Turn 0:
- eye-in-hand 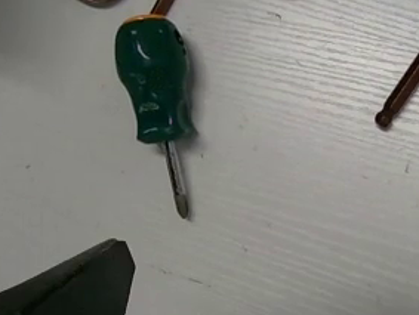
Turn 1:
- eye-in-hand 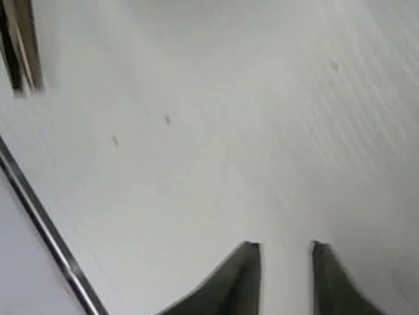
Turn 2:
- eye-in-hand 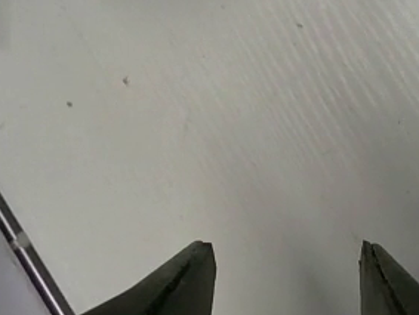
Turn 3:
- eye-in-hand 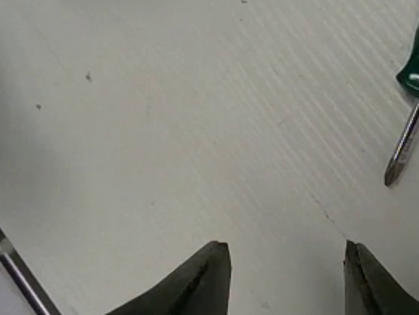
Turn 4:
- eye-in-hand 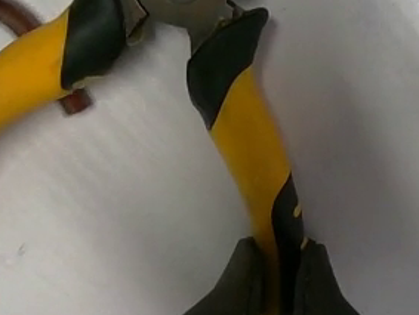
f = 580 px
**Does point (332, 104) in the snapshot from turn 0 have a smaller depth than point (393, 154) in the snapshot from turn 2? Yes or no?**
No

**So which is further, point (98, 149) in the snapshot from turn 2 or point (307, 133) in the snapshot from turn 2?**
Point (98, 149) in the snapshot from turn 2

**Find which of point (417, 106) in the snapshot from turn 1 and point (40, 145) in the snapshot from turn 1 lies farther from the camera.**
Point (40, 145) in the snapshot from turn 1

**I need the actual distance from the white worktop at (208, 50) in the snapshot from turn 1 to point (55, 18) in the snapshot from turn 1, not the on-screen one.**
3.6 inches

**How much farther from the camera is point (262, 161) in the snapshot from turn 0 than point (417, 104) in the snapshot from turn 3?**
2.8 inches

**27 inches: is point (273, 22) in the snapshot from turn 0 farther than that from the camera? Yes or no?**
No

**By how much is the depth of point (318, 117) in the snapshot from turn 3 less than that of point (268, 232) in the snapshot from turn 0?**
1.7 inches

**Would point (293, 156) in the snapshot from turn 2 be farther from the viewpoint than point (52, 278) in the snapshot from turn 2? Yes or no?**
No

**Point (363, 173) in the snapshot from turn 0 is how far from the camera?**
10.6 inches

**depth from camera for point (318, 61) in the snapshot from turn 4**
5.2 inches

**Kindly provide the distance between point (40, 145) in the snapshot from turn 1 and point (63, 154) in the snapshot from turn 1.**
0.6 inches

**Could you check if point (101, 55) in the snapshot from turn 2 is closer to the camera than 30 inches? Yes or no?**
Yes

